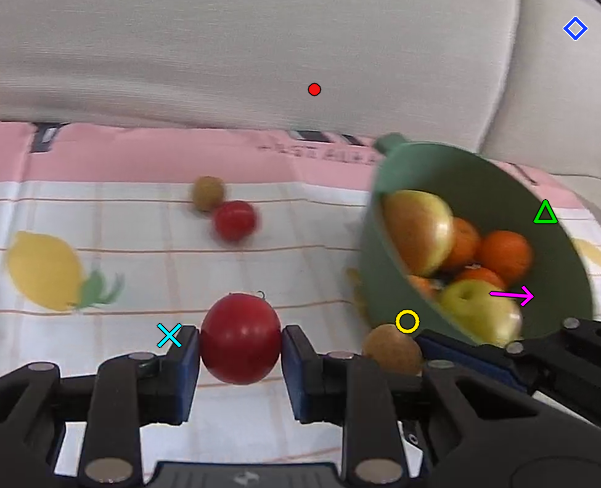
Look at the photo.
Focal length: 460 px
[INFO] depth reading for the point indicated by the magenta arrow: 351 millimeters
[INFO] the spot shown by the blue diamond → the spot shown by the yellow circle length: 585 millimeters
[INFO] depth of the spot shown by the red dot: 458 millimeters
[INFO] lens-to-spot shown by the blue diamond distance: 543 millimeters
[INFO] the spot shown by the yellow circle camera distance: 254 millimeters
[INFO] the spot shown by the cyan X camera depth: 258 millimeters
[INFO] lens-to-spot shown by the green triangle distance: 347 millimeters
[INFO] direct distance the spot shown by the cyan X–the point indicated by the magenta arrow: 287 millimeters
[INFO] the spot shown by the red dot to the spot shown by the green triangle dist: 258 millimeters
